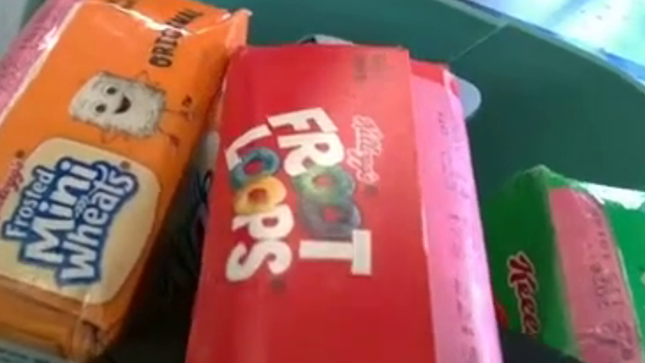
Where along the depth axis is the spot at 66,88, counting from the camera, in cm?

About 9 centimeters

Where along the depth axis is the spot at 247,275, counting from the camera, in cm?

About 7 centimeters

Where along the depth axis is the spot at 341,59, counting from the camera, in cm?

About 9 centimeters

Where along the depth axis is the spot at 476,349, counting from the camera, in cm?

About 7 centimeters

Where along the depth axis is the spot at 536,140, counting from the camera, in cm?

About 18 centimeters

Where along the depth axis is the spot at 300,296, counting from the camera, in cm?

About 7 centimeters

